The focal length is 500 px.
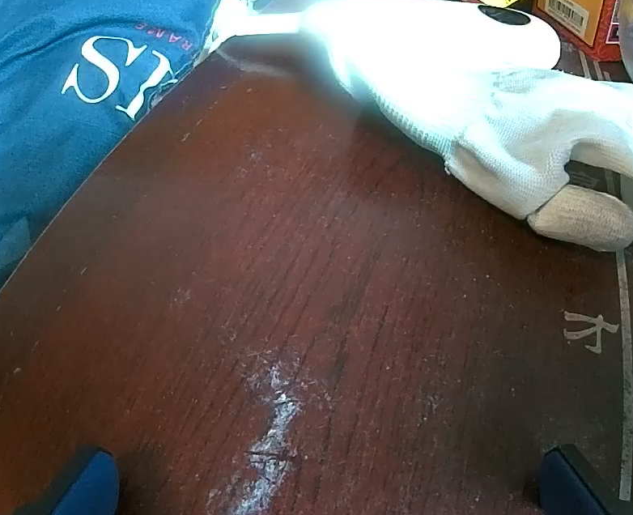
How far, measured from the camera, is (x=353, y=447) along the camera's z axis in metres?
0.12

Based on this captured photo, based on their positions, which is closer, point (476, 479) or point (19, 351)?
point (476, 479)

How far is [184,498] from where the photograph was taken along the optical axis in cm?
11.5

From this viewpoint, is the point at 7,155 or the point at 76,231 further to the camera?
the point at 7,155

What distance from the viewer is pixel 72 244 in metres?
0.17

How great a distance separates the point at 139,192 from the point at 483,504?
0.17 meters

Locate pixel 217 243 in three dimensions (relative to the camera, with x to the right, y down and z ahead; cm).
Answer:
(-3.4, -0.5, 17.2)

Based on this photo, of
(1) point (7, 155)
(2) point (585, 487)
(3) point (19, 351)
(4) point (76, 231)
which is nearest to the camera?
(2) point (585, 487)

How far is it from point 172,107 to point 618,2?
26.6 centimetres

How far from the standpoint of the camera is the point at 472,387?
0.13 meters

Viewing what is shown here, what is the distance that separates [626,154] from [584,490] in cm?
11.9

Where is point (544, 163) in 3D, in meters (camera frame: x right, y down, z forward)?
(0.079, -0.034, 0.160)

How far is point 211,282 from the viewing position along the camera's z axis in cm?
16.1

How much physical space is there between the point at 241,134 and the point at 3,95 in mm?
146

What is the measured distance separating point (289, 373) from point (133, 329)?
0.05 metres

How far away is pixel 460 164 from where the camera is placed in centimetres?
18.0

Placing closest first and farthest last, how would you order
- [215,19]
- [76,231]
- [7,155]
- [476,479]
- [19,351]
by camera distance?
[476,479], [19,351], [76,231], [7,155], [215,19]

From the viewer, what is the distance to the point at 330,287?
158mm

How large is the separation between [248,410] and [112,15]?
0.769ft

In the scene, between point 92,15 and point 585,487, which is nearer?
point 585,487

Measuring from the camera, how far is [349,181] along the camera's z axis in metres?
0.19

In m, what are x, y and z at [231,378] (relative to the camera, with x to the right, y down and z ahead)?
(-0.025, 0.034, 0.138)

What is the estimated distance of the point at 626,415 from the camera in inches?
4.87
